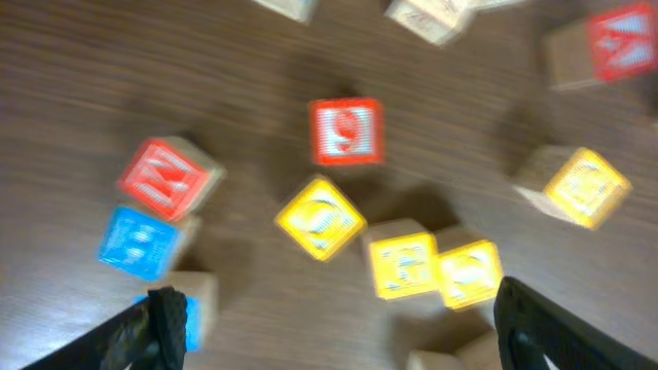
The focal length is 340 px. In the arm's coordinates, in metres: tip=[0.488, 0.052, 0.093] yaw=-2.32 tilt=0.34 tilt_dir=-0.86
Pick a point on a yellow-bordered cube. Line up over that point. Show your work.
Yellow-bordered cube: at (319, 219)
Where the gripper would land: (322, 237)
Error right in the picture: about -0.002 m
Error up in the picture: about 0.009 m
Picture right, in the arm's axes = (cos(yaw), sin(yaw)) = (cos(-2.32), sin(-2.32)) = (-0.681, -0.732)
Picture up, in the arm's axes = (-sin(yaw), cos(yaw)) = (0.732, -0.681)
Move = error right * picture right + error up * picture up = -0.002 * (-0.681, -0.732) + 0.009 * (0.732, -0.681) = (0.008, -0.005) m
Target = tip + move = (0.488, 0.052) + (0.008, -0.005) = (0.496, 0.047) m
Distance to move = sqrt(0.008^2 + (-0.005)^2) = 0.009 m
Lined up before the move (within 0.02 m)? 0.009 < 0.02, so yes
